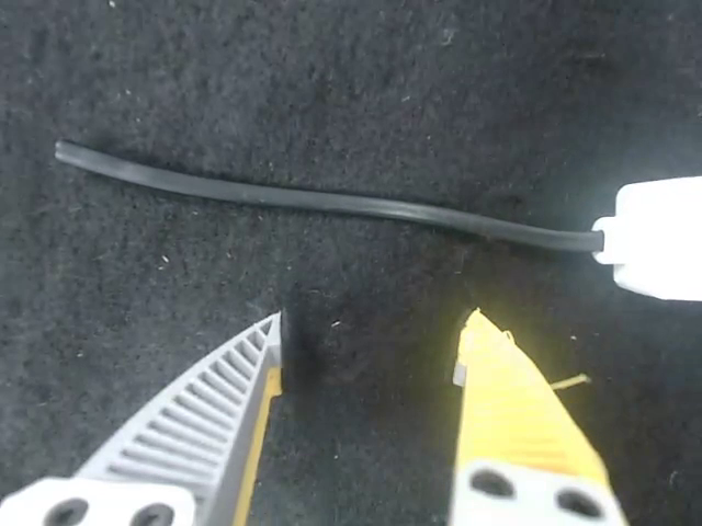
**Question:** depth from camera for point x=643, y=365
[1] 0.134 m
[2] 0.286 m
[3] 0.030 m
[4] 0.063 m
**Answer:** 1

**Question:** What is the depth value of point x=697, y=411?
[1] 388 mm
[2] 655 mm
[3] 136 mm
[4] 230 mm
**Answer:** 3

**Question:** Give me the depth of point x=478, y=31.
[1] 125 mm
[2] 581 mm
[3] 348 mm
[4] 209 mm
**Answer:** 1

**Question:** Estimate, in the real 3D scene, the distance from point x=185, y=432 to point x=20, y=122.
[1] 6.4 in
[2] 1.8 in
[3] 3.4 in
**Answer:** 3

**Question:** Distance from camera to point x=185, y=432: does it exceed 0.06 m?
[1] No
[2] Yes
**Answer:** 2

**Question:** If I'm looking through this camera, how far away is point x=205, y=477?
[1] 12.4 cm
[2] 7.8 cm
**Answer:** 2

